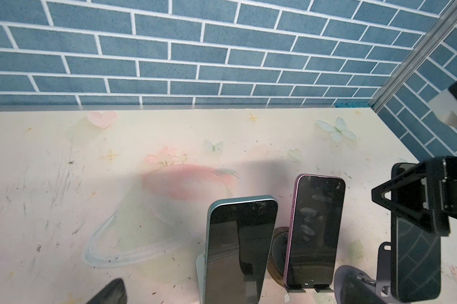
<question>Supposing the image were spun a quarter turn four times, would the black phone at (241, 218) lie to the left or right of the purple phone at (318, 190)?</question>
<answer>left</answer>
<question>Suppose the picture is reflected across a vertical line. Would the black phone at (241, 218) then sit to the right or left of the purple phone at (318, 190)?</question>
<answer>right</answer>
